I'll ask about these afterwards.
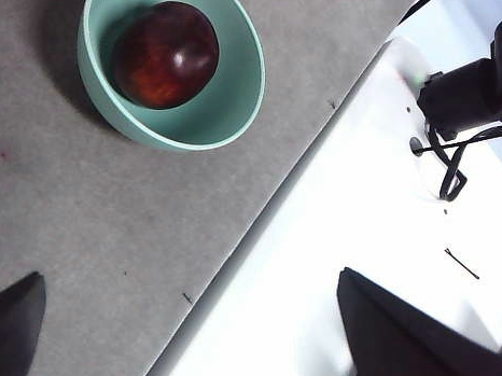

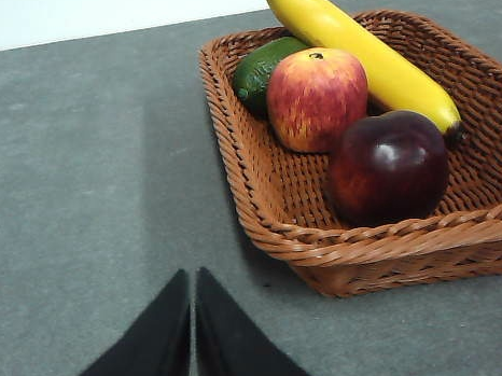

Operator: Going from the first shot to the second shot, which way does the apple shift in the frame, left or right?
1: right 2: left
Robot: 1
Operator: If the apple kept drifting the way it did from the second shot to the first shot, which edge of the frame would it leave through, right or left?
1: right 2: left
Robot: 2
